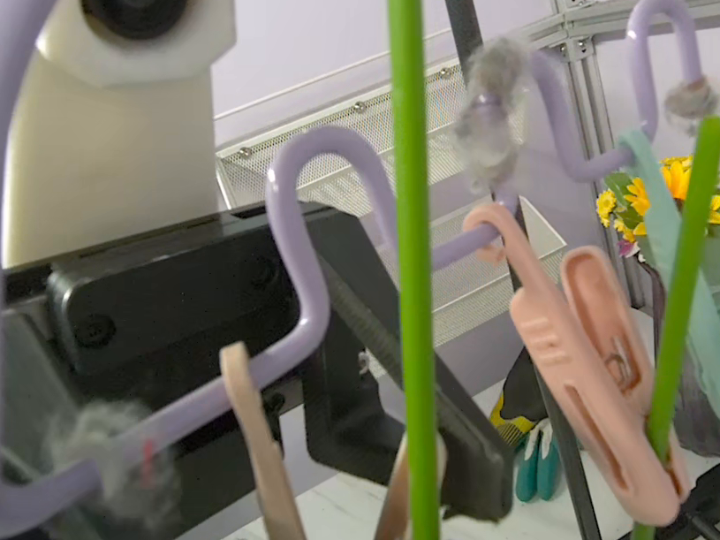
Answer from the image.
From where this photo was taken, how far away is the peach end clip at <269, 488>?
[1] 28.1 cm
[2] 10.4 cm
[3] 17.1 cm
2
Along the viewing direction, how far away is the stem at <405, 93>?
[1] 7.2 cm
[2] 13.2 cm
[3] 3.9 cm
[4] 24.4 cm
1
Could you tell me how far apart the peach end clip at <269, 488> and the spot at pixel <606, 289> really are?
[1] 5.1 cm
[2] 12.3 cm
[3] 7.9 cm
3
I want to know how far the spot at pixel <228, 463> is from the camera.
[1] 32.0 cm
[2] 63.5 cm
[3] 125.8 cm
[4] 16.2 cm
4
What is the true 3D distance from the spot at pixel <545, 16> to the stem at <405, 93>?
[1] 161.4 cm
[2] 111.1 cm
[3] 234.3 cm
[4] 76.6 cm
4
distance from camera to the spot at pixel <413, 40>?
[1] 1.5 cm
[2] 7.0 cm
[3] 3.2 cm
2
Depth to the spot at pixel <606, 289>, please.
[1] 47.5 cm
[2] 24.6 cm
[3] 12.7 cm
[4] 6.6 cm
3
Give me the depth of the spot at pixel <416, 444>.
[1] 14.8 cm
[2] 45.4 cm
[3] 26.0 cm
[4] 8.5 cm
4
